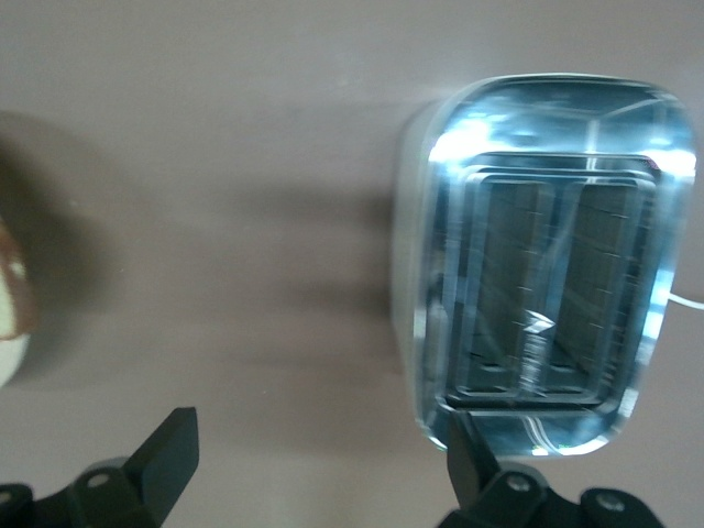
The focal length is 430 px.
distance from camera to the point at [78, 264]? [millimeters] Tell me briefly.

Around 441 millimeters.

distance from camera to the point at [353, 382]? [millimeters] Tell me briefly.

Around 483 millimeters.

distance from camera to the point at [242, 394]? [millimeters] Tell me briefly.

Around 485 millimeters.

distance from camera to the point at [221, 47]? [millimeters] Tell me briefly.

Around 388 millimeters.

